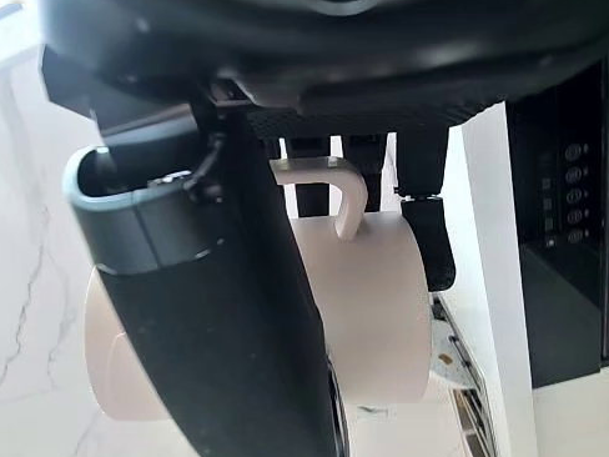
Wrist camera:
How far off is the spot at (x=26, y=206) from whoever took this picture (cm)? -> 81.4 centimetres
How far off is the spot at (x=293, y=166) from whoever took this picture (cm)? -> 12.7 centimetres
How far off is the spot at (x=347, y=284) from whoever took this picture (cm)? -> 12.8 centimetres
